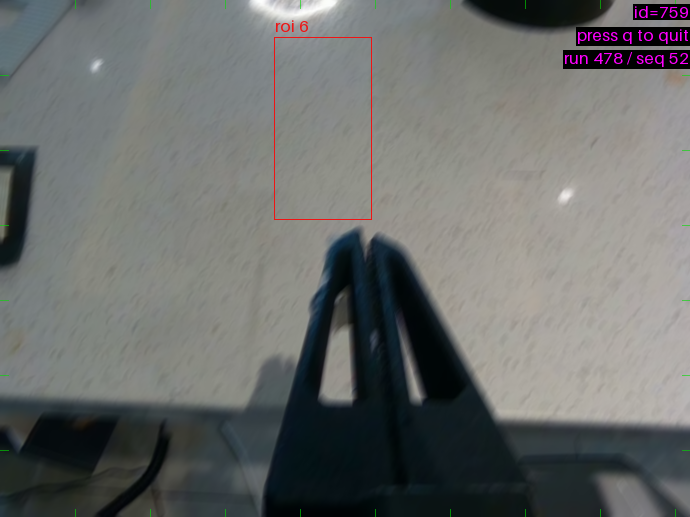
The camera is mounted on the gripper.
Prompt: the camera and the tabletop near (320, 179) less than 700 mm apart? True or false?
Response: True.

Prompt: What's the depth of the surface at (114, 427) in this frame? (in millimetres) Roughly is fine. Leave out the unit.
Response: 983

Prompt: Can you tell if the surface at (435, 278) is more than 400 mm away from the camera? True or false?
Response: False.

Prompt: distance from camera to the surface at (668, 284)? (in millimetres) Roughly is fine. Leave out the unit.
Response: 282

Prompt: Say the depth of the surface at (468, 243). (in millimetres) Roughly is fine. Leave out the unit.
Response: 290

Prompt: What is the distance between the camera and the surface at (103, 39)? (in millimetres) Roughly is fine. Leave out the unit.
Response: 370

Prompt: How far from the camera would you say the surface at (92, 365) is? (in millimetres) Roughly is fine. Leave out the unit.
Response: 246

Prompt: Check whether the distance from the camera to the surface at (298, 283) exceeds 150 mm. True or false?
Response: True.

